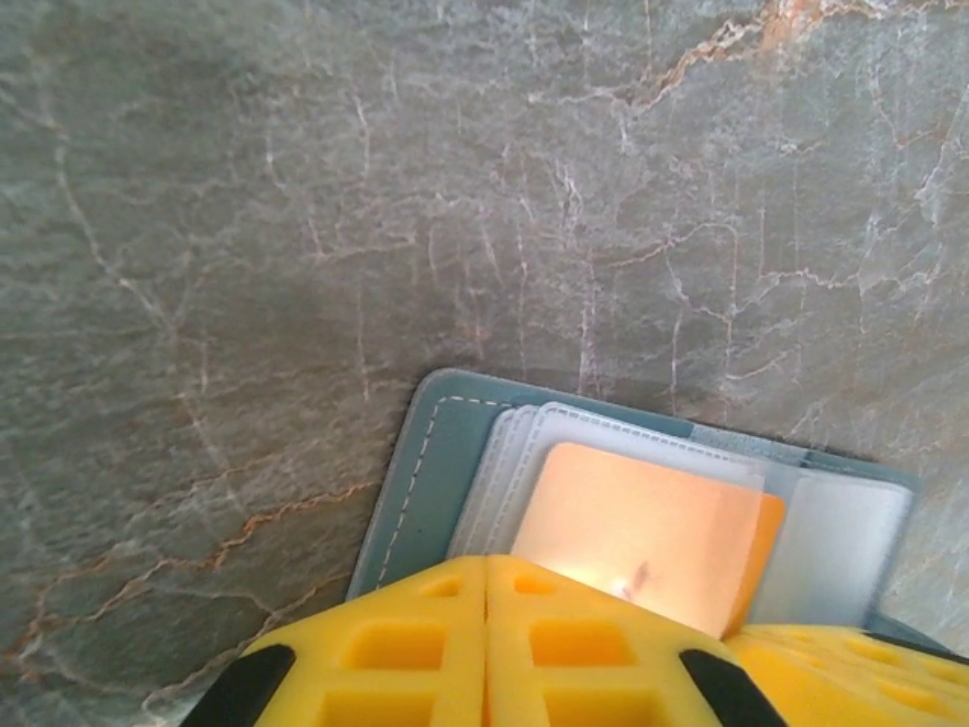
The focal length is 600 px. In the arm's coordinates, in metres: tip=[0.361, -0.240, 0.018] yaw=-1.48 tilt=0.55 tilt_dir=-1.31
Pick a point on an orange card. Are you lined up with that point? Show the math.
Orange card: pixel (674, 541)
Spot straight below the gripper: (464, 562)
Offset right in the picture ≈ 0.038 m
Offset up in the picture ≈ -0.003 m
Picture right, in the arm's axes = (cos(yaw), sin(yaw)) = (cos(-1.48), sin(-1.48)) = (0.091, -0.996)
Picture up, in the arm's axes = (-sin(yaw), cos(yaw)) = (0.996, 0.091)
Move = offset right · picture right + offset up · picture up = 0.038 · (0.091, -0.996) + (-0.003) · (0.996, 0.091) = (0.000, -0.038) m
Goal = tip + move = (0.361, -0.240) + (0.000, -0.038) = (0.361, -0.278) m
Distance to move = √(0.000² + (-0.038)²) = 0.038 m
Lined up (within 0.02 m)? 0.038 ≥ 0.02, so no
